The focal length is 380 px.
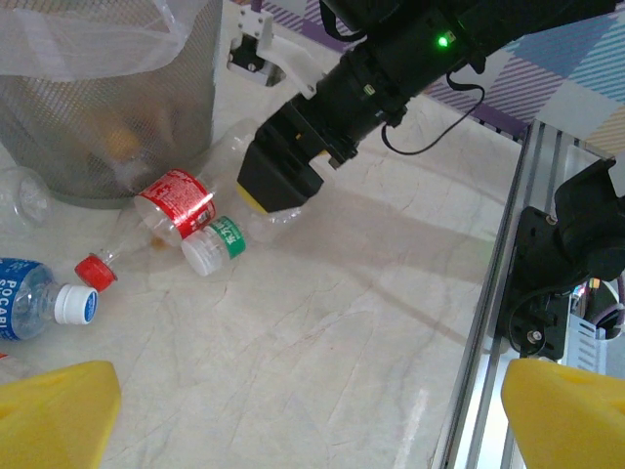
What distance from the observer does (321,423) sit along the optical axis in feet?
1.07

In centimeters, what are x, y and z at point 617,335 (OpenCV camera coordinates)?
(34.9, 11.2, 42.7)

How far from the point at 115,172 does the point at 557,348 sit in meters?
0.47

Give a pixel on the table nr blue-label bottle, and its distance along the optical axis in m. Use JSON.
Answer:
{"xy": [29, 294], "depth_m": 0.288}

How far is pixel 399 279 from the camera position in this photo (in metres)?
0.42

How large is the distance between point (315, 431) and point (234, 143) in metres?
0.33

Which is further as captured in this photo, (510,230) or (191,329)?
(510,230)

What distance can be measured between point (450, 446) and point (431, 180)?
0.32m

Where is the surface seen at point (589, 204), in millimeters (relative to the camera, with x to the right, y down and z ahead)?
(258, -28, 346)

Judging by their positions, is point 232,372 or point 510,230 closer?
point 232,372

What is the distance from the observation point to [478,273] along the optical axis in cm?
44.1

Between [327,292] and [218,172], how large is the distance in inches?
7.44

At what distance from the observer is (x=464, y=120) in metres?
0.59

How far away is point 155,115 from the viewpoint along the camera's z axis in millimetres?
330

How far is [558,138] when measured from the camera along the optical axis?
2.022 ft

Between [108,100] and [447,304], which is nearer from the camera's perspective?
[108,100]

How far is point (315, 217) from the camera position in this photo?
44.0 cm

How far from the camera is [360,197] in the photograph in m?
0.47
